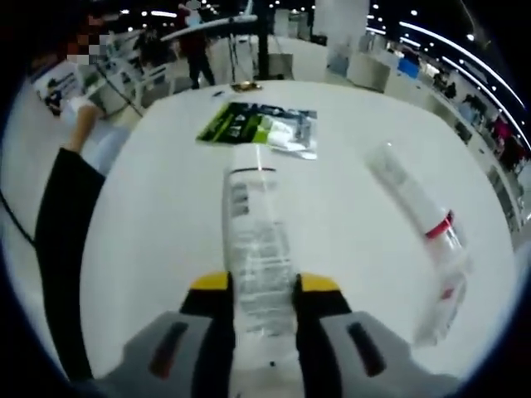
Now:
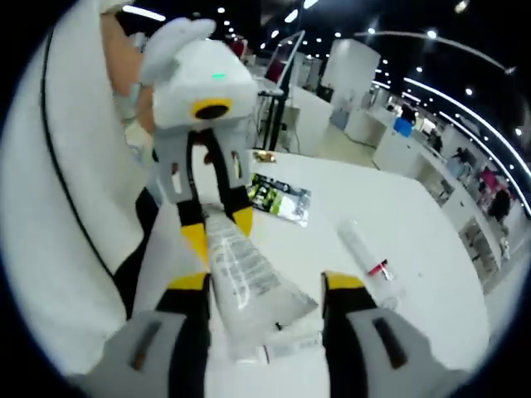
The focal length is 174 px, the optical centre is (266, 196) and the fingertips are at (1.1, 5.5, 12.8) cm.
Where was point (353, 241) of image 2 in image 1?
[399, 181]
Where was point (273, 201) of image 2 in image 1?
[257, 128]
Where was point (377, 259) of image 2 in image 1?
[440, 211]
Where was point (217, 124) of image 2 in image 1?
out of view
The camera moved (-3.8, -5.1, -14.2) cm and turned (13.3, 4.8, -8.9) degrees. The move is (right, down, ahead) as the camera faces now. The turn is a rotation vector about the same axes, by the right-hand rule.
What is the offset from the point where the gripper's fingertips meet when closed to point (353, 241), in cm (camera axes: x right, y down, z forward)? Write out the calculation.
In image 1: (399, 181)
Lens distortion: too large to triangulate
Depth ≈ 31.3 cm
Right of the camera ≈ 17.6 cm
Down from the camera ≈ 9.1 cm
Offset = (right, down, depth) − fingertips = (17.6, 9.1, 31.3) − (1.1, 5.5, 12.8) = (16.5, 3.6, 18.5) cm
Between the fingers? no
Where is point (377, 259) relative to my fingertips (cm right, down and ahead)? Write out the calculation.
In image 1: (440, 211)
Lens distortion: too large to triangulate
Depth ≈ 26.5 cm
Right of the camera ≈ 20.9 cm
Down from the camera ≈ 11.9 cm
Offset = (right, down, depth) − fingertips = (20.9, 11.9, 26.5) − (1.1, 5.5, 12.8) = (19.8, 6.4, 13.7) cm
Between the fingers? no
